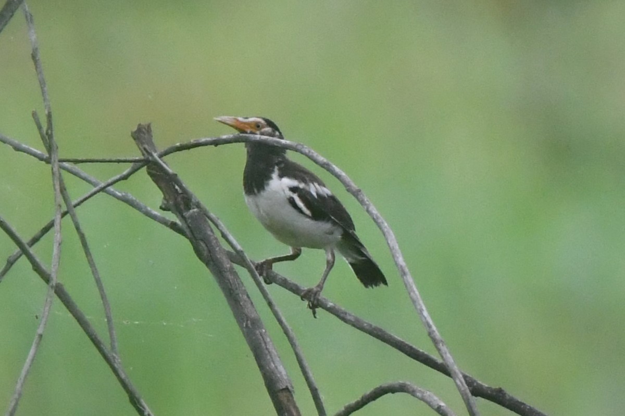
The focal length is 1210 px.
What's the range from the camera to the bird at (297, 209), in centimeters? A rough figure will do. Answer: 129 cm
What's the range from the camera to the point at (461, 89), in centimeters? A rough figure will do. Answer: 144 cm
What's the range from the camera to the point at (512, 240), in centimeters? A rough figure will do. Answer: 140 cm
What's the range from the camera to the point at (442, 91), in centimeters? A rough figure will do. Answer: 144 cm
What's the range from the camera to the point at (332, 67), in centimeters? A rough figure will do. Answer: 143 cm
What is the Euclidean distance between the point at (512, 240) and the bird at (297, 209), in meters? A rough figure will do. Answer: 0.27 m
